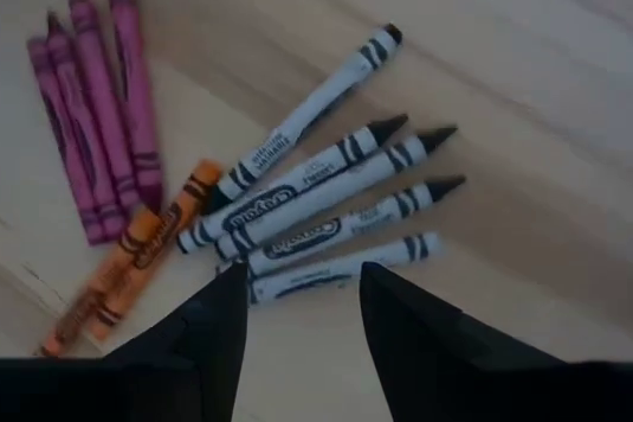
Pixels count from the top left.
- Moving from the orange crayon at pixel (x=180, y=213) to the grey crayon at pixel (x=406, y=153), does the horizontal pixel coordinate increase?
- Yes
- Pushing the orange crayon at pixel (x=180, y=213) leftward: does that bring it nearer the image centre?
- No
- Suppose the image is mirrored top-to-bottom; is the grey-white crayon at pixel (x=362, y=142) then positioned higher in it than the orange crayon at pixel (x=180, y=213)?
- No
- If the items were numbered upward starting from the bottom of the picture, which of the grey-white crayon at pixel (x=362, y=142) or the orange crayon at pixel (x=180, y=213) gets the larger number?
- The grey-white crayon
